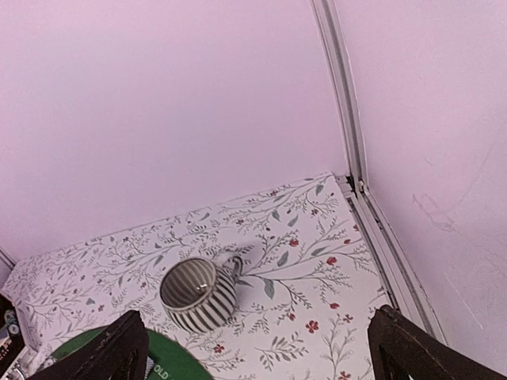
Question: Is the flowery cloth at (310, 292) at a distance of less than 20 inches from the tips of the gripper fingers? Return a boolean.
Answer: true

